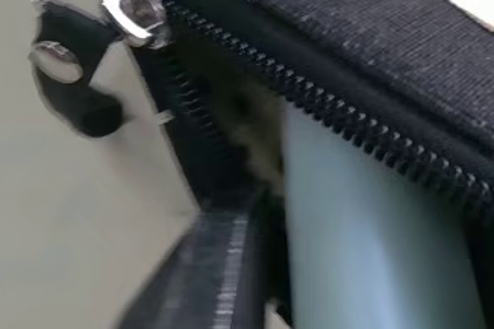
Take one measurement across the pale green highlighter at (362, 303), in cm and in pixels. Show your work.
Physical size ≈ 2.3 cm
Edge pixels: (293, 308), (478, 296)
Size in the image = √((478 − 293)² + (308 − 296)²) = 185 px
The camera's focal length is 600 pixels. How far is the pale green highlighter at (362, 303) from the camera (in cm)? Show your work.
Depth = focal length × physical size ÷ size in the image = 600 × 2.3 ÷ 185 = 7.5 cm
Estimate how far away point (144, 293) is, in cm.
6.8
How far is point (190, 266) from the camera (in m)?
0.07
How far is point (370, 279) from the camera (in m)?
0.07
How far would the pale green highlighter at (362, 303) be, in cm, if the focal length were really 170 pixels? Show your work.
Depth = focal length × physical size ÷ size in the image = 170 × 2.3 ÷ 185 = 2.1 cm
